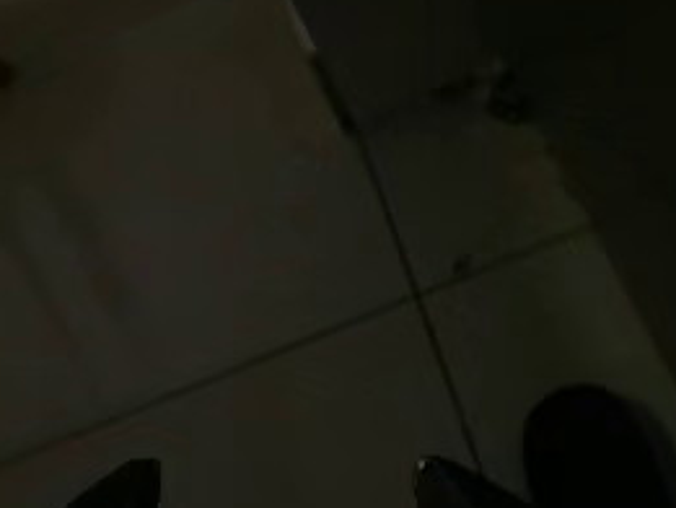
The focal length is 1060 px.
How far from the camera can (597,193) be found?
2.051ft

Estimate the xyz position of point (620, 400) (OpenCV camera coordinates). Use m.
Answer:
(0.171, 0.090, 0.654)

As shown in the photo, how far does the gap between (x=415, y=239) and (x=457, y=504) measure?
0.643m

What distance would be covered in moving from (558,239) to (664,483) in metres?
0.179

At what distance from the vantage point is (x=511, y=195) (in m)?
0.748

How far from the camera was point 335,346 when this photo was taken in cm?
73.9

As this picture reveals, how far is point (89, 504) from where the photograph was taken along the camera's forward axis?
100mm

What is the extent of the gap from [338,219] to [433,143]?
86mm

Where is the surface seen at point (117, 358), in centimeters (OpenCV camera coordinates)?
(-17.1, 8.1, 80.2)

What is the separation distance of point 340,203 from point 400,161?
0.170ft

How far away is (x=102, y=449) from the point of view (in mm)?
772

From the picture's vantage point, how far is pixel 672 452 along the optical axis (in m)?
0.630

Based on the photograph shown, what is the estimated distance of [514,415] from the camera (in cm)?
67.0

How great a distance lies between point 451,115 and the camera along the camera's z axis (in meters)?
0.785

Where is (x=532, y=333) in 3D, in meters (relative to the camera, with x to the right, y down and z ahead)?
(0.125, 0.053, 0.699)

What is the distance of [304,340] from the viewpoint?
29.50 inches

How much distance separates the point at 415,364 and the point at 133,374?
0.226 m
